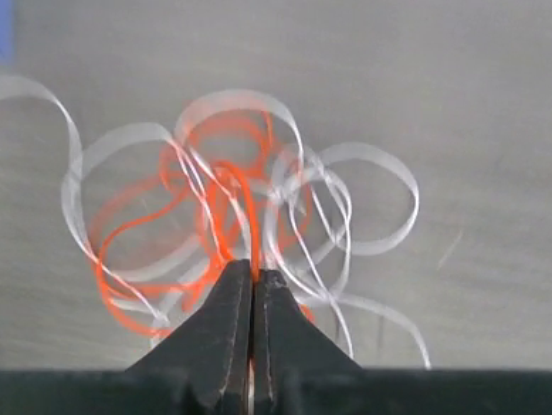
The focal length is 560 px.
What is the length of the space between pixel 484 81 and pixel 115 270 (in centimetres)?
27.4

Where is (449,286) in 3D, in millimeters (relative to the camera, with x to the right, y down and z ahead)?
(111, 51, 359)

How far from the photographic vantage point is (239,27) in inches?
14.51

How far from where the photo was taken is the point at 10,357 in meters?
0.327

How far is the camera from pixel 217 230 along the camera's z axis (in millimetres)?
349

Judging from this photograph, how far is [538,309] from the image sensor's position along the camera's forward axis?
36.2 cm

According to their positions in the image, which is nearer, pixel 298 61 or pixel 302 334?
pixel 302 334

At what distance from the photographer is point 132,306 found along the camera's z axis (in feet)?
1.108

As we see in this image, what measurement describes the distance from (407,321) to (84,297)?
20.2cm

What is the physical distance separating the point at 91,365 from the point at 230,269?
23.4 cm

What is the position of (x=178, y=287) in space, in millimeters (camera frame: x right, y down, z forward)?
(-61, 49, 342)

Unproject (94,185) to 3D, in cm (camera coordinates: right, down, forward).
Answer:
(-11.4, -1.4, 34.6)

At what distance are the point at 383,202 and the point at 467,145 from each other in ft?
0.229

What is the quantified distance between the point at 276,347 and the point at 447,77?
0.331 meters

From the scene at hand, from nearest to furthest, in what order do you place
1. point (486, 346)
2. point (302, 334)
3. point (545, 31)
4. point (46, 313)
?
point (302, 334), point (46, 313), point (486, 346), point (545, 31)

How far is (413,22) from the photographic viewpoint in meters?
0.381

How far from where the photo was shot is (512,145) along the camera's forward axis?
0.376 meters

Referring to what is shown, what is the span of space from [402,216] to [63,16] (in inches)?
10.08

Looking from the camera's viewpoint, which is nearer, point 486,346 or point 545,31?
point 486,346

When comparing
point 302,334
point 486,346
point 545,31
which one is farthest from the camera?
point 545,31

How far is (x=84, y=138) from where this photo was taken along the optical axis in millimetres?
349

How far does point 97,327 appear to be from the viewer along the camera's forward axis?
33.4cm

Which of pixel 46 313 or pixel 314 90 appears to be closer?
pixel 46 313
